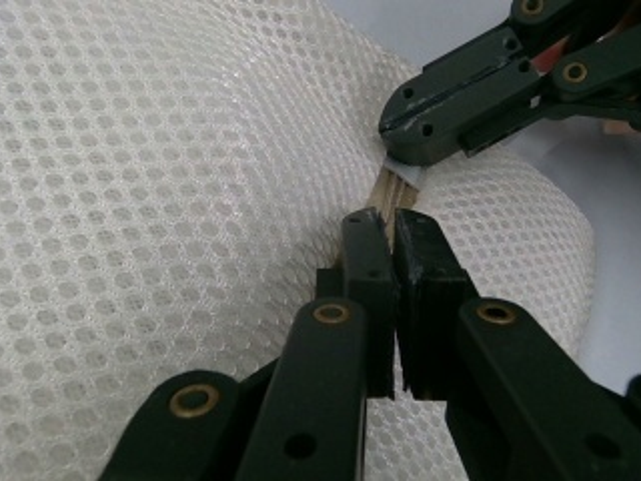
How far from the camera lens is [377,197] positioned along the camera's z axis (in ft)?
0.396

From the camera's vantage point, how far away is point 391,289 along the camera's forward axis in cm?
7.2

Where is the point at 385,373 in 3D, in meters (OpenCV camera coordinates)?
(0.011, 0.022, 0.073)

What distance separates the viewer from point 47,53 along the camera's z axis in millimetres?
95

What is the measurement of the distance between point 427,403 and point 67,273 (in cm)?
8.2

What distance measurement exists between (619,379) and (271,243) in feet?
0.452

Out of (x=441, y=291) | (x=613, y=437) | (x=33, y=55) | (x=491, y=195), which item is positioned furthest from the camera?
(x=491, y=195)

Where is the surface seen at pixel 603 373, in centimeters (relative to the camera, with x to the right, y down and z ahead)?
(10.0, 4.7, 14.7)

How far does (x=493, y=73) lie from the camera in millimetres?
103

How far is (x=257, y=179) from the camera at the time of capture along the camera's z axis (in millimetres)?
104

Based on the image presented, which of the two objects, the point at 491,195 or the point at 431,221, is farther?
the point at 491,195

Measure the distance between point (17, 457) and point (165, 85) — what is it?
0.079 meters

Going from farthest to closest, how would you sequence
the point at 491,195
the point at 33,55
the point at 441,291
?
the point at 491,195, the point at 33,55, the point at 441,291

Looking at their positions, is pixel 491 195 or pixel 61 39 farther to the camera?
pixel 491 195

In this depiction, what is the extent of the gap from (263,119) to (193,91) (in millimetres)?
17

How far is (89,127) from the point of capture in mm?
94

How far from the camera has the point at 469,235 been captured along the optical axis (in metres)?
0.123

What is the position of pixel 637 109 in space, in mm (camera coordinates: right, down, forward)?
(76, -31, 99)

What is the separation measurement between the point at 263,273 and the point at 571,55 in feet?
0.291

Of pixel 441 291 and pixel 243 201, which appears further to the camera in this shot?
pixel 243 201

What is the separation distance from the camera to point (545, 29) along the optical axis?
0.106 m

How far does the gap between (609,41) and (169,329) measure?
11.7 cm

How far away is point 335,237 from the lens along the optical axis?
109mm
